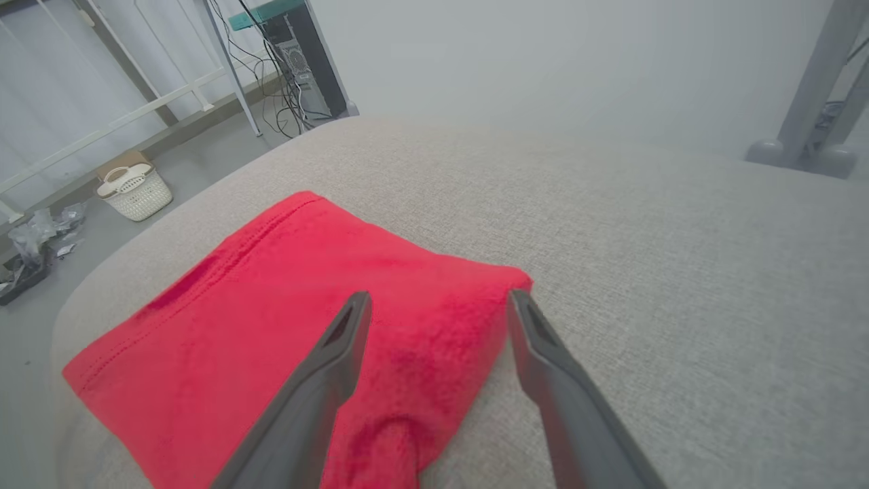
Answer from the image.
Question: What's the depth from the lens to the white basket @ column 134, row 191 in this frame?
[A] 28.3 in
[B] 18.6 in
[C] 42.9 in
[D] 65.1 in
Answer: C

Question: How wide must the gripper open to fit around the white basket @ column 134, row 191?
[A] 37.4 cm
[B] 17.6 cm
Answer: B

